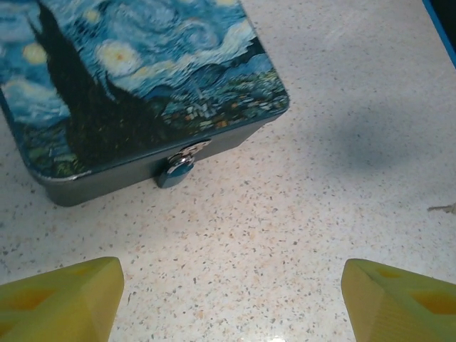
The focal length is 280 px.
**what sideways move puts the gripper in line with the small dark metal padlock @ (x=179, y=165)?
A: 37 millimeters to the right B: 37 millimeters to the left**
B: 37 millimeters to the left

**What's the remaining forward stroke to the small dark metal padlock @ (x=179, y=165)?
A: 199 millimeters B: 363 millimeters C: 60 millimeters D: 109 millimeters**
D: 109 millimeters

